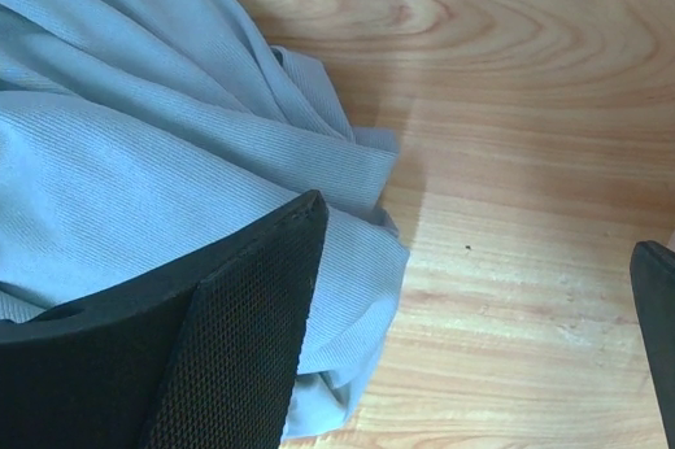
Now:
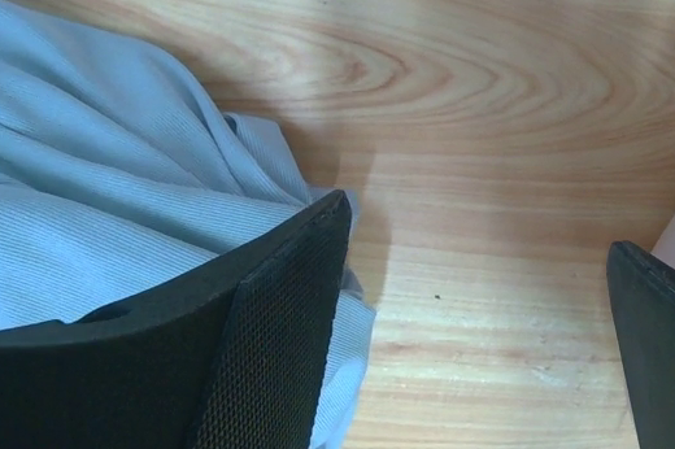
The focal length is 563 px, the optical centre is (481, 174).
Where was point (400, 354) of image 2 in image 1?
[427, 303]
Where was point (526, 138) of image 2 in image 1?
[566, 91]
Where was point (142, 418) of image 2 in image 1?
on the gripper
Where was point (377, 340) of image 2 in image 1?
[406, 287]
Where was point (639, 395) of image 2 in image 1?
on the gripper
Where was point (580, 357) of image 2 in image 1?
[606, 318]
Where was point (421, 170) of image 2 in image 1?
[459, 118]
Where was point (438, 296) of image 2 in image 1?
[468, 247]
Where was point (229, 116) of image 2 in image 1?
[276, 49]
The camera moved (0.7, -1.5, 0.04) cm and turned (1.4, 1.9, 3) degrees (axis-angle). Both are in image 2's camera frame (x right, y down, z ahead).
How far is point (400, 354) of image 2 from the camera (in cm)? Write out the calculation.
In image 1: (427, 303)
Lens distortion: small
With the camera's turn undone = (427, 303) rotated by (-1.4, -1.9, -3) degrees = (415, 321)
Parallax in y = 321 - 354 = -33 px
Pixels from centre = 321 - 174 = 147 px
Depth = (focal length * move down - pixels from centre * move ahead) / parallax = (563 * (-1.5) - 147 * 0.04) / (-33) = (-844.5 - 5.88) / (-33) = -850.38 / (-33) = 25.8 cm
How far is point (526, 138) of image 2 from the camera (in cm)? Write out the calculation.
In image 1: (566, 91)
Lens distortion: small
With the camera's turn undone = (566, 91) rotated by (-1.4, -1.9, -3) degrees = (543, 102)
Parallax in y = 102 - 138 = -36 px
Pixels from centre = 102 - 174 = -72 px
Depth = (focal length * move down - pixels from centre * move ahead) / parallax = (563 * (-1.5) - (-72) * 0.04) / (-36) = (-844.5 - (-2.88)) / (-36) = -841.62 / (-36) = 23.4 cm
